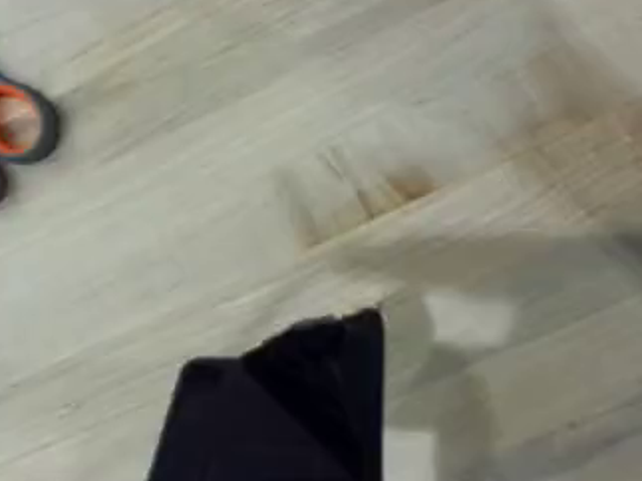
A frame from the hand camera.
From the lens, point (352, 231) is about 39 centimetres away.
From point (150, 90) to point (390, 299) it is 18 centimetres.
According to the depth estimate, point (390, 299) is 38 centimetres from the camera.
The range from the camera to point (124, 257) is 41 centimetres.
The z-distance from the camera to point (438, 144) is 38 centimetres.
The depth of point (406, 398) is 37 centimetres.
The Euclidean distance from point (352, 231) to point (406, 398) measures 9 centimetres.
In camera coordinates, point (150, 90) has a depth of 42 centimetres.
